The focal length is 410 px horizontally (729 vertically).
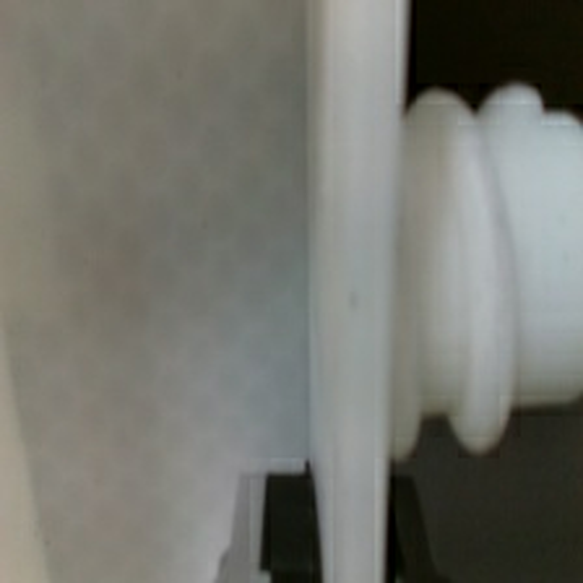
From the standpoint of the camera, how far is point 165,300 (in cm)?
7.8

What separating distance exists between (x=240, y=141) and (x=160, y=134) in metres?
0.012

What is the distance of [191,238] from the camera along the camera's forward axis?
74 mm

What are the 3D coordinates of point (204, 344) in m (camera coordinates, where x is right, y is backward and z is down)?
(-0.018, -0.080, 0.006)

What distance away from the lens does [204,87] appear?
6.1 cm

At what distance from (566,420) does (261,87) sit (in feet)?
0.264

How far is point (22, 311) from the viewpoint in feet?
0.250

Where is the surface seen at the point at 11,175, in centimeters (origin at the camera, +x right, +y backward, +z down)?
(-4.9, -7.0, -1.1)

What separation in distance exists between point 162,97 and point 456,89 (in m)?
0.051

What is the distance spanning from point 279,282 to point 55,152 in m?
0.040

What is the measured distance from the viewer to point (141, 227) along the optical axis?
0.242ft

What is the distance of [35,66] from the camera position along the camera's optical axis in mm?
61

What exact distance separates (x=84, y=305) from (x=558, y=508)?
0.108 metres

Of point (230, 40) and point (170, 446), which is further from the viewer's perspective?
point (170, 446)

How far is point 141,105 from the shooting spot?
0.061 metres

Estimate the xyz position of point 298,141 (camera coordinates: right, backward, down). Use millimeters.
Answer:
(0, -63, -12)

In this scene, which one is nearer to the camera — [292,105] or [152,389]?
[292,105]

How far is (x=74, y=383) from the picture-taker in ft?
0.264

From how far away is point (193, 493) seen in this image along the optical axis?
3.29 inches

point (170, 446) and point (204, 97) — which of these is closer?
point (204, 97)

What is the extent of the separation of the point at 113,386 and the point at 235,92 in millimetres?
43
